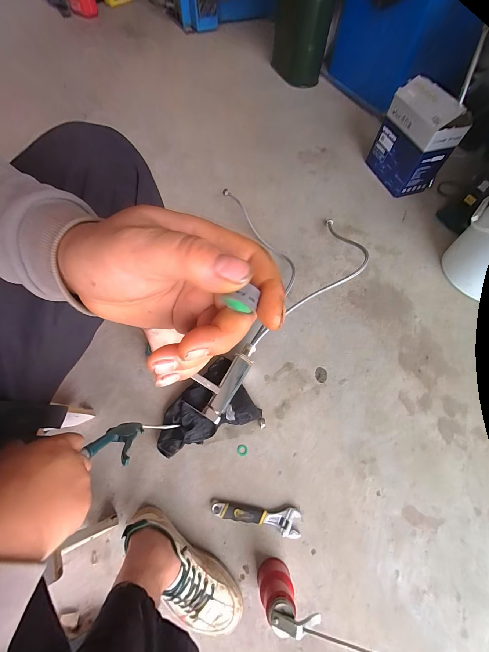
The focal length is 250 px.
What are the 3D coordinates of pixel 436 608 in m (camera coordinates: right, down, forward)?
(0.374, 0.552, 0.494)

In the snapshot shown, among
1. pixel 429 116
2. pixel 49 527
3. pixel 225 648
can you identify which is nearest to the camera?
pixel 49 527

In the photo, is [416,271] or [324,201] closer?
[416,271]

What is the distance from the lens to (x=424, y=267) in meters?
0.886

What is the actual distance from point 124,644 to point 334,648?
429mm

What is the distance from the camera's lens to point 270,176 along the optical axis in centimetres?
113.5

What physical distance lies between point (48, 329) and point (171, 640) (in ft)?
1.427

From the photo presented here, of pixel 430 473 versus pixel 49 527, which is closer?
pixel 49 527

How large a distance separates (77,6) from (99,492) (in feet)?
9.146

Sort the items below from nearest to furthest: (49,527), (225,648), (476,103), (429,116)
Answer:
(49,527)
(225,648)
(429,116)
(476,103)

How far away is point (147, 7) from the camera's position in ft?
5.537

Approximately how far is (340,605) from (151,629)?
0.381 m

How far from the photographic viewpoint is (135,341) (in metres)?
0.714

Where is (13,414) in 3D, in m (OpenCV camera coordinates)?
(-0.272, 0.104, 0.297)

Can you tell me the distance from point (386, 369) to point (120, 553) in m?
0.759

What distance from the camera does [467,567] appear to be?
1.718ft

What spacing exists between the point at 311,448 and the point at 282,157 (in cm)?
119.5

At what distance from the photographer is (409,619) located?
1.592 feet

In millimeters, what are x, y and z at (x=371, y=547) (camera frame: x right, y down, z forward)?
(263, 459, 524)

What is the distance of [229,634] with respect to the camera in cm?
47.0

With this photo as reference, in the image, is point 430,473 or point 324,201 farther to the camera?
point 324,201

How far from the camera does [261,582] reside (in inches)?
18.65

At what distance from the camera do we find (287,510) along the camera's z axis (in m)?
0.546
